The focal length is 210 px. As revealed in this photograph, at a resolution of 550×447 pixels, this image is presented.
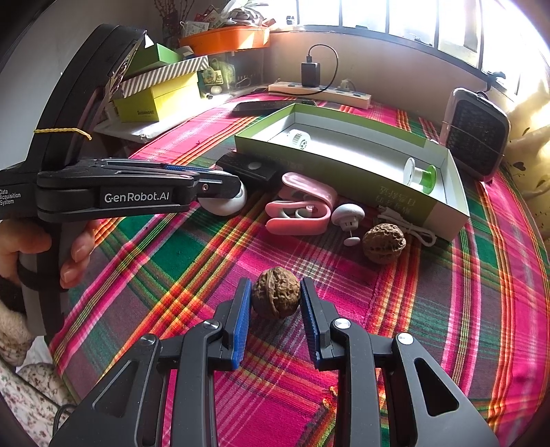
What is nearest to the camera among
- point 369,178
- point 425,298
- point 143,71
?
point 425,298

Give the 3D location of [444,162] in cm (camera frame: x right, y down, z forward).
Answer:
(23.1, -9.2, 20.5)

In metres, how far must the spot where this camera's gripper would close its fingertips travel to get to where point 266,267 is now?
0.02

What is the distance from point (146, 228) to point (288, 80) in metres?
0.66

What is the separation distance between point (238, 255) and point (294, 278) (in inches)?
2.14

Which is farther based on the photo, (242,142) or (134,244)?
(242,142)

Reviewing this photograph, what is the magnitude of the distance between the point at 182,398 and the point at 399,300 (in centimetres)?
13.8

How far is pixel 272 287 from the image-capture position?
0.351 ft

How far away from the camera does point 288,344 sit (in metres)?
0.11

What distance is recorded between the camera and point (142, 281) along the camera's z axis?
139 mm

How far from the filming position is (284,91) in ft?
1.47

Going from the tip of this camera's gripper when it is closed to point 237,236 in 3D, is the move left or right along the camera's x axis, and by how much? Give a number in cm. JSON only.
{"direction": "left", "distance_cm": 2.9}

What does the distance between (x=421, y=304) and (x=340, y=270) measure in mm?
68

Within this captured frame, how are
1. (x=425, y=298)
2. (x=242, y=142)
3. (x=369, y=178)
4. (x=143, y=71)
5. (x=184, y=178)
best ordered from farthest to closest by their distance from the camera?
(x=143, y=71) → (x=242, y=142) → (x=369, y=178) → (x=425, y=298) → (x=184, y=178)

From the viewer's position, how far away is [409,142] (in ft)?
0.75

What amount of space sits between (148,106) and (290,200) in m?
0.47

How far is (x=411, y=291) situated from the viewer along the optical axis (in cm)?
12.4

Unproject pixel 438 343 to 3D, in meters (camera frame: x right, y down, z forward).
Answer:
(0.112, 0.077, 0.095)

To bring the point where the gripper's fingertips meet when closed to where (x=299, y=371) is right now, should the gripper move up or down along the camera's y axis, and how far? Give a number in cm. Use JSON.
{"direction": "down", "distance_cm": 4.2}

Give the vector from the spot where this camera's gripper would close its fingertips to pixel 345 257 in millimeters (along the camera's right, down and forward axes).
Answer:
(51, -17, 18)

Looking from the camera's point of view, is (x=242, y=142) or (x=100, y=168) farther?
(x=242, y=142)

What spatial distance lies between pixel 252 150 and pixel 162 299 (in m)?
0.16

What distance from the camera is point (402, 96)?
0.41m

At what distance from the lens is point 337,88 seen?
0.42m

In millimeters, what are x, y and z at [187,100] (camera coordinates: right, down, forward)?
(-221, -335, 440)

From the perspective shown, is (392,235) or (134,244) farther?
(134,244)

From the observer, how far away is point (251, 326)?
0.387 feet
